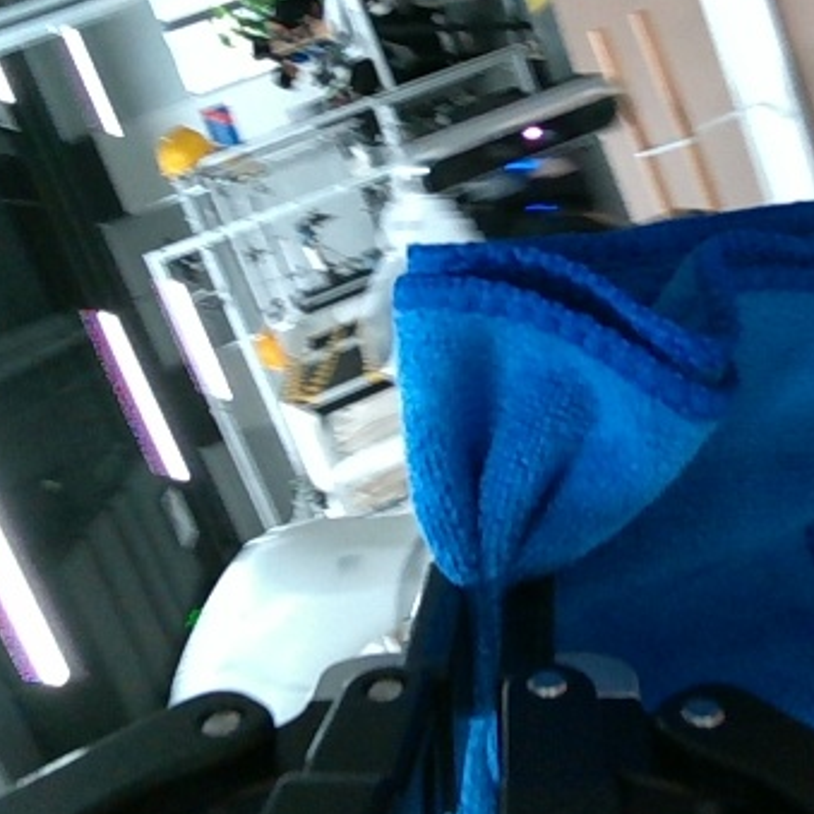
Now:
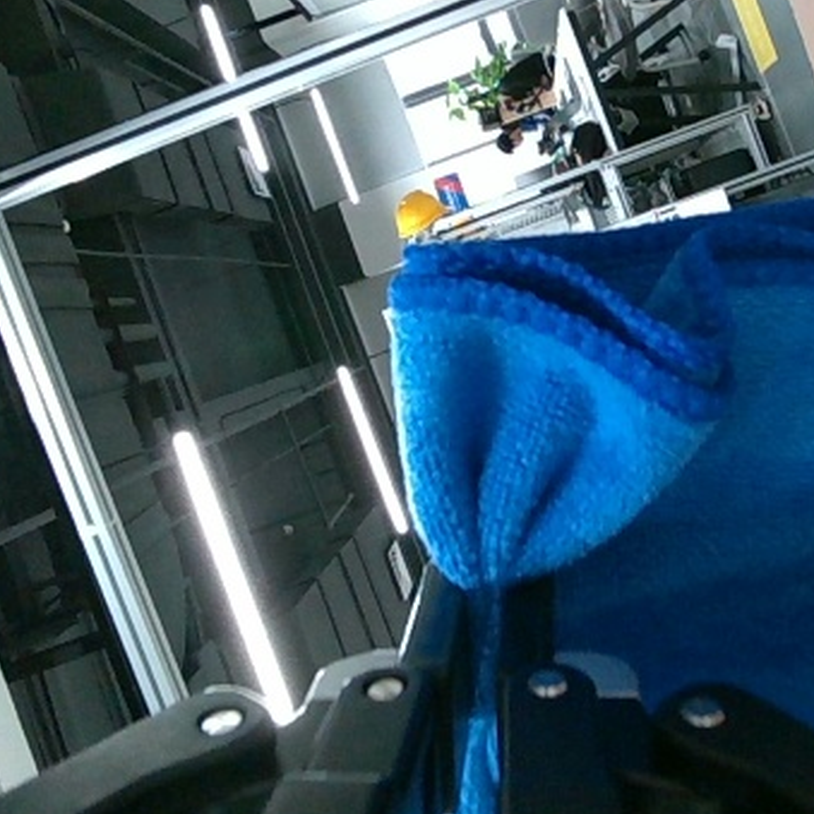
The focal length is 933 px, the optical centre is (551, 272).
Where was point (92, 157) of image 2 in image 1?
out of view
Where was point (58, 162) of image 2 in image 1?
out of view
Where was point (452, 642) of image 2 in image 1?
on the gripper
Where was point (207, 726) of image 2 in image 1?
on the gripper
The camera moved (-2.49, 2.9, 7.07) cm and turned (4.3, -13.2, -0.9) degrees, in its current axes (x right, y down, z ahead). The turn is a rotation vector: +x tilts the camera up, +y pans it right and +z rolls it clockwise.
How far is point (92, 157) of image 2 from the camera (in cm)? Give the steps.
In image 1: out of view, so can't triangulate
Depth: about 125.1 cm
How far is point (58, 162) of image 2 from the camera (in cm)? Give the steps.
In image 1: out of view, so can't triangulate
Depth: about 126.0 cm
